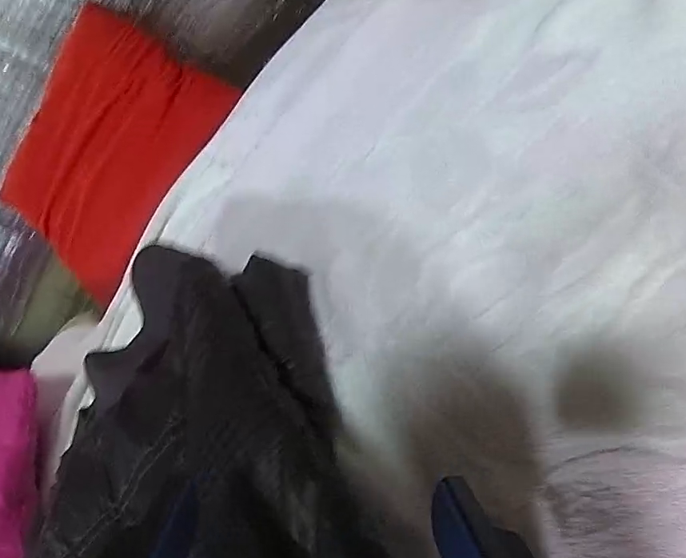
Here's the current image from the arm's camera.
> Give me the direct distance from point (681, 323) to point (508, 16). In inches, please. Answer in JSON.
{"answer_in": 6.7}
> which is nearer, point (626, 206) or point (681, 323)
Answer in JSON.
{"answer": "point (681, 323)"}
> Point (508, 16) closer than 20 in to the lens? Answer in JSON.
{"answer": true}
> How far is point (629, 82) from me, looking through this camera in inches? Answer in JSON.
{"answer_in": 5.5}
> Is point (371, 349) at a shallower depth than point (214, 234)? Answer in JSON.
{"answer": true}
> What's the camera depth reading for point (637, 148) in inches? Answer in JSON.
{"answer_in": 5.0}
